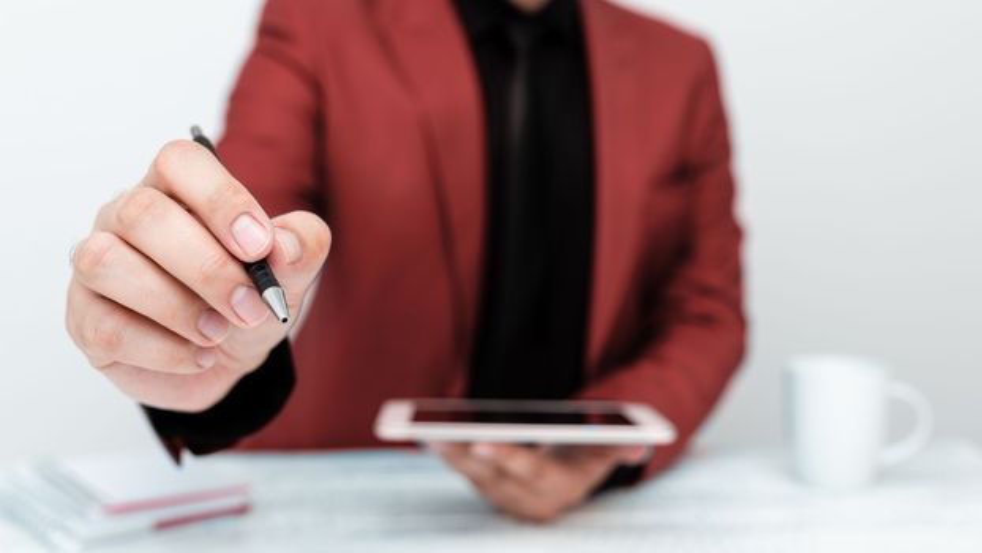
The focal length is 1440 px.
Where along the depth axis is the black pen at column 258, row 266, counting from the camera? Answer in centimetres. 73.8 cm
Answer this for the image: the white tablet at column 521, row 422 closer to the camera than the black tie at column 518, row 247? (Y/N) Y
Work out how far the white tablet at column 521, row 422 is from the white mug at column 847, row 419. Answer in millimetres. 272 mm
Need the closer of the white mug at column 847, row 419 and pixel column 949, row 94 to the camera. the white mug at column 847, row 419
